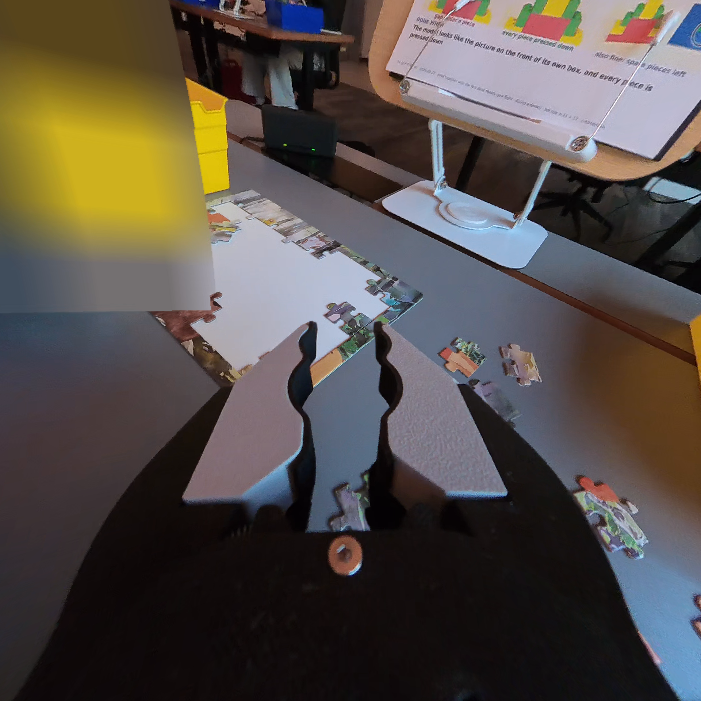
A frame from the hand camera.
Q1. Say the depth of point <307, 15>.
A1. About 67.9 in.

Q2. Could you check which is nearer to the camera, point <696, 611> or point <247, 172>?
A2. Point <696, 611>.

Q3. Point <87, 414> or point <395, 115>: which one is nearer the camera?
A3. Point <87, 414>.

